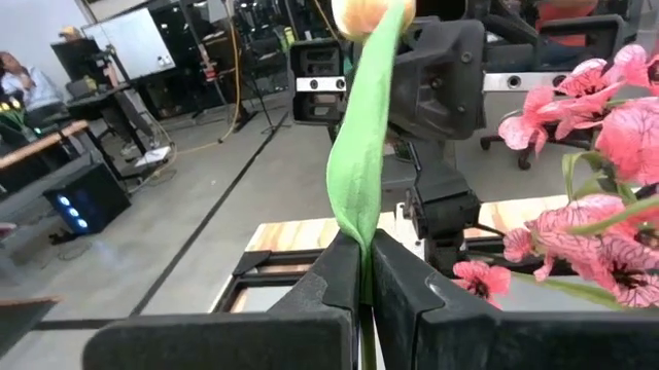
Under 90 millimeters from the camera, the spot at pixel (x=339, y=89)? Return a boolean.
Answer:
False
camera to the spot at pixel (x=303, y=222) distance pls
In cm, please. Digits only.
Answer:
73.0
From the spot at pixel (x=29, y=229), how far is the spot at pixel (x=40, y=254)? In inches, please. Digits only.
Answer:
10.6
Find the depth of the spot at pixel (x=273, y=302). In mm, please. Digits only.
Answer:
547
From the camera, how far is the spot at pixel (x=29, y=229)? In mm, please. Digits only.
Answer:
2708
